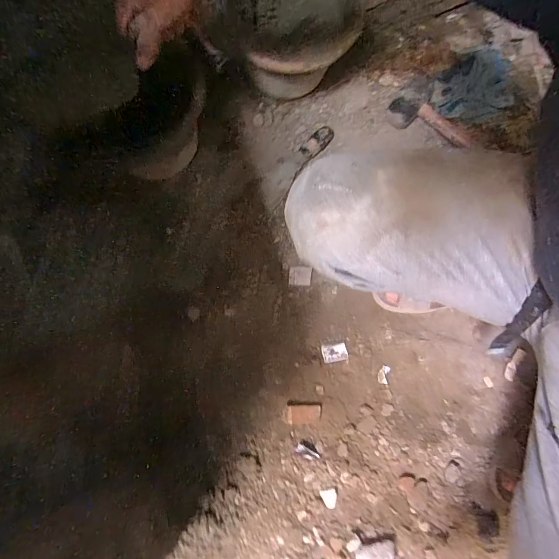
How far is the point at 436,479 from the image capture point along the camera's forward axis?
0.568m

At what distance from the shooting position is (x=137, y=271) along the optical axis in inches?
25.60

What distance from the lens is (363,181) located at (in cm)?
29.4

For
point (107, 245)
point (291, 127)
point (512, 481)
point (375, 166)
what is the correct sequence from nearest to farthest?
point (375, 166)
point (512, 481)
point (107, 245)
point (291, 127)

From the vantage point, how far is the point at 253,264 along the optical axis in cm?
66.0

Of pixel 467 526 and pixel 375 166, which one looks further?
pixel 467 526

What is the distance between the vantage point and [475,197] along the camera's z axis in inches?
13.12

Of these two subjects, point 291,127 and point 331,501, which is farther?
point 291,127

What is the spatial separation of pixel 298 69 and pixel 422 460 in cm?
67.4

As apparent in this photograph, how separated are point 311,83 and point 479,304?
0.556 metres

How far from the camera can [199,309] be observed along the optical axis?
0.628 metres

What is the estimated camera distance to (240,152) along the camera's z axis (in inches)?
27.97

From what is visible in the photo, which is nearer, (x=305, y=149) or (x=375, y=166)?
(x=375, y=166)

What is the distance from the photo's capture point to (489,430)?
582 mm

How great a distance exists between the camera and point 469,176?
33.7cm

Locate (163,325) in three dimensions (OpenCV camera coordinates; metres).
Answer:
(-0.205, 0.080, 0.622)

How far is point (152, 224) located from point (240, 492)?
1.611 feet

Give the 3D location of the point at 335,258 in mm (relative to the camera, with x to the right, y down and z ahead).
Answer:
(50, -19, 316)

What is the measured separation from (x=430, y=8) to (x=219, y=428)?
96.2 cm

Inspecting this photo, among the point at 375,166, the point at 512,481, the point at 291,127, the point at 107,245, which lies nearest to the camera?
the point at 375,166

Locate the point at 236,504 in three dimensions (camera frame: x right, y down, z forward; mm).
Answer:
(-69, 358, 562)

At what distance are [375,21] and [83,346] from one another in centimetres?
88.2

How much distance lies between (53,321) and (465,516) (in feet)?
2.407
